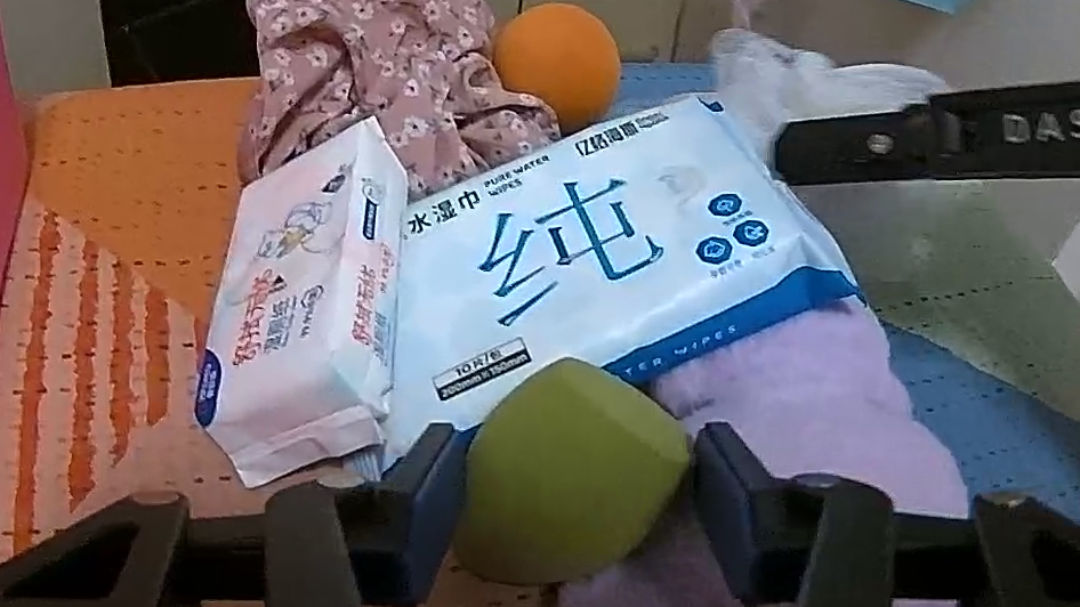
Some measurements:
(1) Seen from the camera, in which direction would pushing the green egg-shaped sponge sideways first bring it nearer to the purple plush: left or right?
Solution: right
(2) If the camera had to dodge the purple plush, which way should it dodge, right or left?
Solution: left
